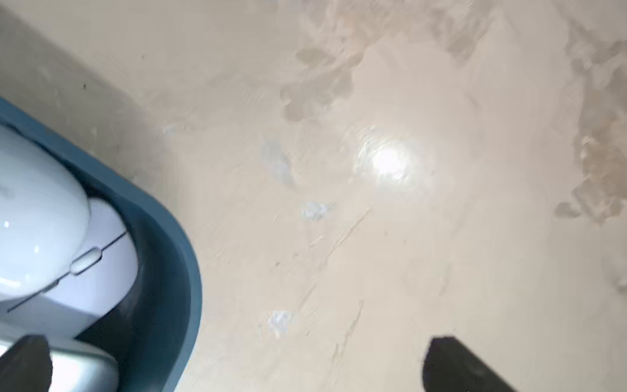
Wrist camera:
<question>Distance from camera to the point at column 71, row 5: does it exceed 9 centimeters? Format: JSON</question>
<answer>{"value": true}</answer>
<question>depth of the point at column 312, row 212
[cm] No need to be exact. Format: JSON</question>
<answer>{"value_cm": 27}</answer>
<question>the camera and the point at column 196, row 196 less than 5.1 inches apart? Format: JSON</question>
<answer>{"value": false}</answer>
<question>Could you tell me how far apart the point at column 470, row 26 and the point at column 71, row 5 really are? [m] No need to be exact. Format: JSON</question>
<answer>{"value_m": 0.30}</answer>
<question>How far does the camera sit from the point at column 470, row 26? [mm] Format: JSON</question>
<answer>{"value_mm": 337}</answer>
